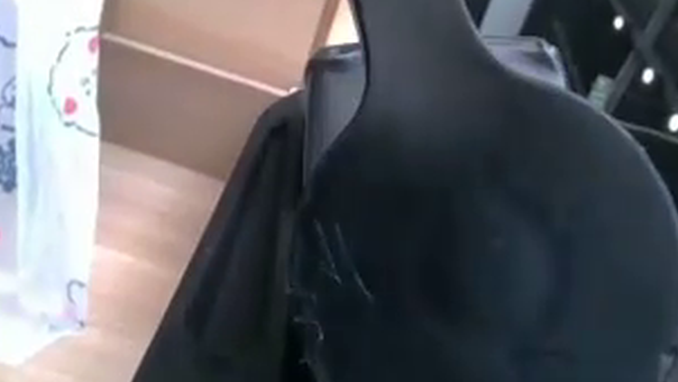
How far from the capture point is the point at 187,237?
83.4 centimetres

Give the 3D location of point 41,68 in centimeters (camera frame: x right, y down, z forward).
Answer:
(-18.6, -7.7, 46.2)

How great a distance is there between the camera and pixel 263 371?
80 millimetres

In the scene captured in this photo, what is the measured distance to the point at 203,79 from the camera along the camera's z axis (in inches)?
34.69

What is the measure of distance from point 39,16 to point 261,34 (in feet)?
1.41

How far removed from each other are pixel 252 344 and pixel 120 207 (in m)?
0.79

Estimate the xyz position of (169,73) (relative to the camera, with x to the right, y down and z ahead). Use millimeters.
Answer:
(-203, -141, 881)

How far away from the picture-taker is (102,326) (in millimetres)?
700

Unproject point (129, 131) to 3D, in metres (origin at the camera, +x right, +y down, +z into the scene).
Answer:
(-0.262, -0.075, 0.926)

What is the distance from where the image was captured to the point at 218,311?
8.6 centimetres

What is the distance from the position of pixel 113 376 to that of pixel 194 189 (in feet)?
0.98

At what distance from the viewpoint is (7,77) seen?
19.78 inches

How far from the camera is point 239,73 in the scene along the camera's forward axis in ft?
2.94

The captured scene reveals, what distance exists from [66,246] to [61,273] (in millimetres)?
23

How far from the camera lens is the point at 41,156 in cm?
48.2

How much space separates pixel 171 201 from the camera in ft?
2.88

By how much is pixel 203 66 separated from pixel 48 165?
16.31 inches
